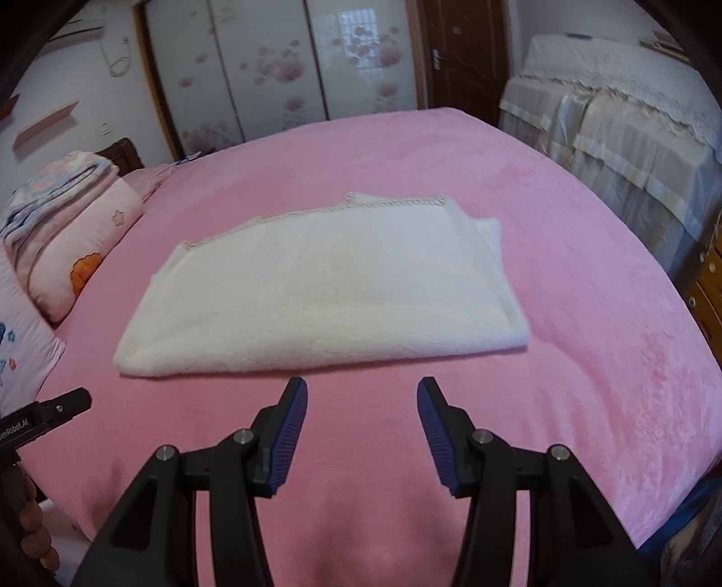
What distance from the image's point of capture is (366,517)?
6.56 inches

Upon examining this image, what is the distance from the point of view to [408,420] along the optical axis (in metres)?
0.216

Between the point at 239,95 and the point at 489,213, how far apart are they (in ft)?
6.979

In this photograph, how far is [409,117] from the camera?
1.032 metres

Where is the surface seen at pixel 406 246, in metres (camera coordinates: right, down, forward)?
(0.060, -0.085, 0.361)

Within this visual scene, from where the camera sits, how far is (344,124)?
1.071 m

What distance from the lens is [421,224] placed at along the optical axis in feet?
1.283

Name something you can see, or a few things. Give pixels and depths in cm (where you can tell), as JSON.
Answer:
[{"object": "dark wooden door", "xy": [460, 50]}, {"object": "folded white garment", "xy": [325, 294], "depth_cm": 31.1}, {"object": "bed", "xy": [564, 253], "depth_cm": 32.0}]

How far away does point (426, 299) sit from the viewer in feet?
0.973

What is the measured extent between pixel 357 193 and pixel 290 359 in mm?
340

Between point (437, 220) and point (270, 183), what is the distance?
0.481 metres

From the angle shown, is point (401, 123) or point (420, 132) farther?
point (401, 123)

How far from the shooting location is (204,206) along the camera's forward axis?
0.650 m

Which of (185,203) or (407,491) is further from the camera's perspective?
(185,203)

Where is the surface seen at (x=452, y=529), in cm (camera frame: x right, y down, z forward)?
(6.8, 16.3, 15.0)

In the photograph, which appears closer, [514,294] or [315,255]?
[514,294]

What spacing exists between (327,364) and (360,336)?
0.041m

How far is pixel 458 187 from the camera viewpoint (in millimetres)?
477
